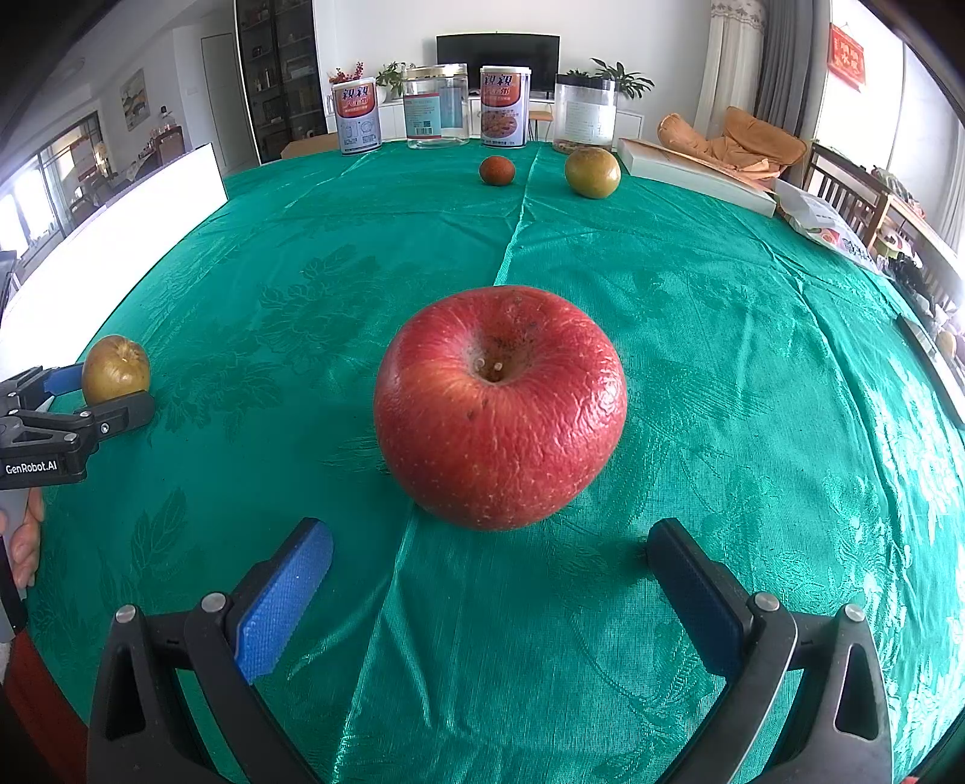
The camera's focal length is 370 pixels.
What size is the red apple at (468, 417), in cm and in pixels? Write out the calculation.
Real size: about 6.1 cm
Edge pixels: (382, 451), (619, 359)
Apparent size = sqrt((619 - 382)^2 + (451 - 359)^2) = 254 px
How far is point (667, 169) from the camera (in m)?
0.328
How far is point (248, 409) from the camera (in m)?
0.142
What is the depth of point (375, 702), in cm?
7.9
